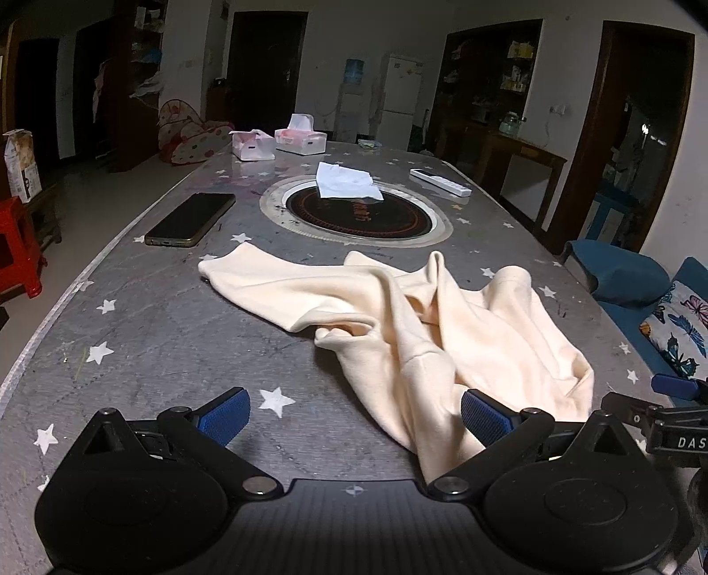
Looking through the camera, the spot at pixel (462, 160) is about 11 feet away.
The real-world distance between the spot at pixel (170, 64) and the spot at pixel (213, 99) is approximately 3 feet.
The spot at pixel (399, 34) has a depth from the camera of 11 feet.
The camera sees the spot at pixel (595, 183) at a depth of 6 feet.
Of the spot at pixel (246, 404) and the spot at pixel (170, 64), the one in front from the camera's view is the spot at pixel (246, 404).
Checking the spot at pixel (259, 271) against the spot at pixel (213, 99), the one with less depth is the spot at pixel (259, 271).
